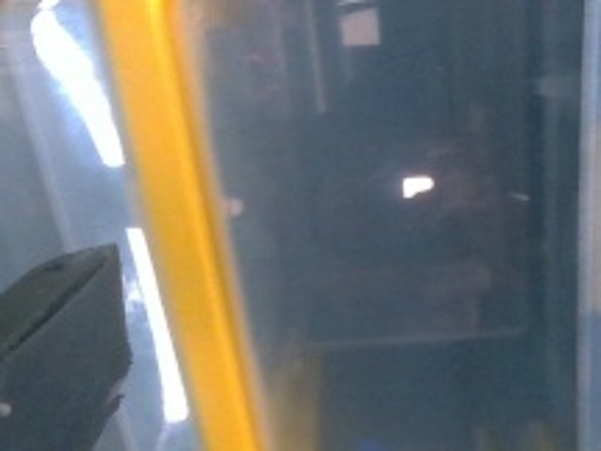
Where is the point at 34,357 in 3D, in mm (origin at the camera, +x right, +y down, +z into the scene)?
(-31, 16, 71)

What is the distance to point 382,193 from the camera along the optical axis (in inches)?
4.73

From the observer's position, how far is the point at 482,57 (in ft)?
0.355

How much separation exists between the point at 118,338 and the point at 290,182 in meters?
0.047

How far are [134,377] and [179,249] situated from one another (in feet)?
0.103

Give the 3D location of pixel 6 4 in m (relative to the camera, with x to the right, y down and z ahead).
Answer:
(-0.053, -0.040, 0.112)

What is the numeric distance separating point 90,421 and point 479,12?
3.59 inches

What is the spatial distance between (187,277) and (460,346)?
0.060 metres

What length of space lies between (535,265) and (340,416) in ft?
0.180

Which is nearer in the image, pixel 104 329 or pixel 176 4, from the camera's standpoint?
pixel 104 329

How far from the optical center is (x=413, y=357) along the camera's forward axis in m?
0.130

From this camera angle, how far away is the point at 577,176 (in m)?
0.110

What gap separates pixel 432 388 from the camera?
0.431 feet

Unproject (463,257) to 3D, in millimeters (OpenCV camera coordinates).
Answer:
(33, 7, 122)

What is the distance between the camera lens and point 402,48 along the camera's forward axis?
110 millimetres

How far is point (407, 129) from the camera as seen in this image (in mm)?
115

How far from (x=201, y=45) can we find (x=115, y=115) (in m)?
0.021

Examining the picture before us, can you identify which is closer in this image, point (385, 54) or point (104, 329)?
point (104, 329)

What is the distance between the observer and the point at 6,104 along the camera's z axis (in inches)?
4.88

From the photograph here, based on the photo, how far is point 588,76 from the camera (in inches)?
4.05
